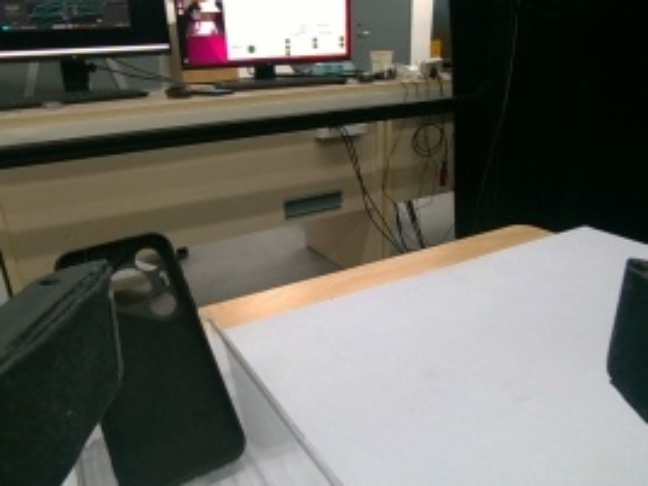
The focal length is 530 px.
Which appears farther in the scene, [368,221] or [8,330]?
[368,221]

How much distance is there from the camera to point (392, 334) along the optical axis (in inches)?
18.77

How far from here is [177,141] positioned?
112.3 centimetres

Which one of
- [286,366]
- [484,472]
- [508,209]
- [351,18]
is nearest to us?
[484,472]

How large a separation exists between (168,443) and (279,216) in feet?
4.561

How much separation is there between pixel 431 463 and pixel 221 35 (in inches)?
67.82

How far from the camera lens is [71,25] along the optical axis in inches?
61.67

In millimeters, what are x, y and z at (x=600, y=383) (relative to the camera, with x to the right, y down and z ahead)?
(209, 106, 401)

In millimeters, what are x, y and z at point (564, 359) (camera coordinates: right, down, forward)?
(195, 95, 432)

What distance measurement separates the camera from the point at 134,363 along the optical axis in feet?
1.083

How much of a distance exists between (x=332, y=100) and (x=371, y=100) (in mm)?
145

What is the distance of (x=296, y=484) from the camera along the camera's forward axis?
0.865 feet

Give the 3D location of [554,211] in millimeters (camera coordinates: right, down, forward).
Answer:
(641, -87, 1480)

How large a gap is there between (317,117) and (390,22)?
206.9 centimetres

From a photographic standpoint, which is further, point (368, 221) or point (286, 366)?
point (368, 221)

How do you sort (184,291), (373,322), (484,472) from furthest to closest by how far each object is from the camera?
(373,322), (184,291), (484,472)

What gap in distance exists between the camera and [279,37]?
1.824 m

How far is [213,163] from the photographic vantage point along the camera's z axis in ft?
4.994

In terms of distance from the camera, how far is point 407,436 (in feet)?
1.155

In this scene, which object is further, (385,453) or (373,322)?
(373,322)

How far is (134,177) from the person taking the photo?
1.422 metres

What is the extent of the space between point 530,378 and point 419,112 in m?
1.108
